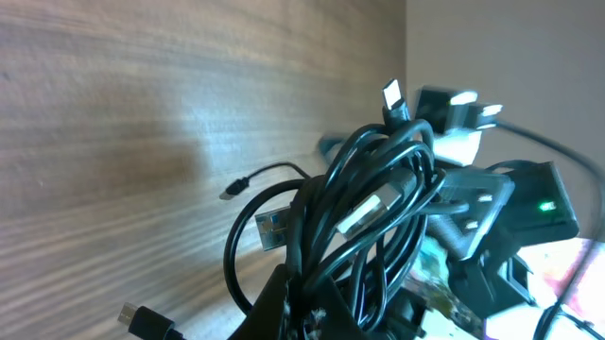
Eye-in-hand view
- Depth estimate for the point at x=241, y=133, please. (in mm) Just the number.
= 355
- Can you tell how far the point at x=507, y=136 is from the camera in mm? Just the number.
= 780
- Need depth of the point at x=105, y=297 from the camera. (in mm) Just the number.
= 242
